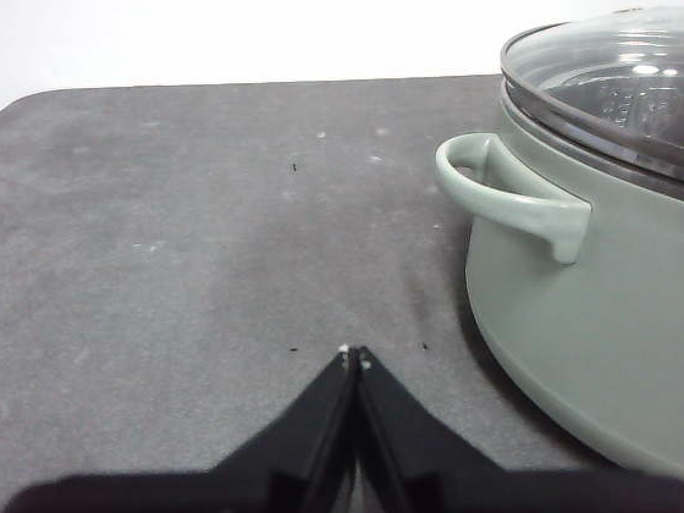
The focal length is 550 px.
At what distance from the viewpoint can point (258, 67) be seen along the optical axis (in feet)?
2.363

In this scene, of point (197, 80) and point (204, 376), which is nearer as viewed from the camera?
point (204, 376)

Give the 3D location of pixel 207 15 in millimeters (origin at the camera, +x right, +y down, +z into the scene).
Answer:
(-164, -295, 682)

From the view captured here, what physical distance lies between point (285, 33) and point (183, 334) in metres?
0.506

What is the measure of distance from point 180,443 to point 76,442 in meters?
0.047

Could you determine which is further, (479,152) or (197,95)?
(197,95)

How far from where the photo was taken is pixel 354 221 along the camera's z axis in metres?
0.418

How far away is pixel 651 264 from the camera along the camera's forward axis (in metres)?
0.178

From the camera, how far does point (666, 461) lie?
19.7 centimetres

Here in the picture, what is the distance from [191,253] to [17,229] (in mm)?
137

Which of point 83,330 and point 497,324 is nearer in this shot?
point 497,324

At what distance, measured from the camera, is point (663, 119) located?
30.9cm

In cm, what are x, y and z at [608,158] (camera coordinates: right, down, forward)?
(8.8, -3.3, 18.2)

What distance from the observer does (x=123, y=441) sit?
254 millimetres

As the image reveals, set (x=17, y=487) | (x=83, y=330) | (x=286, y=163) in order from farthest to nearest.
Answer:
(x=286, y=163), (x=83, y=330), (x=17, y=487)

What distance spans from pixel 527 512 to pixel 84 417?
26.0cm

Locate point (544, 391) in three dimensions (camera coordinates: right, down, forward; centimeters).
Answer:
(8.5, 5.7, 23.4)

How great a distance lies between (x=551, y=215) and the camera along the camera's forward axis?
0.191 m

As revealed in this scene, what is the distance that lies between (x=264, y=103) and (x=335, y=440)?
0.603m

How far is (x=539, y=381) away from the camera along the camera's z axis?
234 millimetres

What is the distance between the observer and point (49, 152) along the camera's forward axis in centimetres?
53.4

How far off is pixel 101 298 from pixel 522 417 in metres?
0.249

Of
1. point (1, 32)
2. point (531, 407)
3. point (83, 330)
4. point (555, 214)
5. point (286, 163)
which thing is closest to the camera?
point (555, 214)
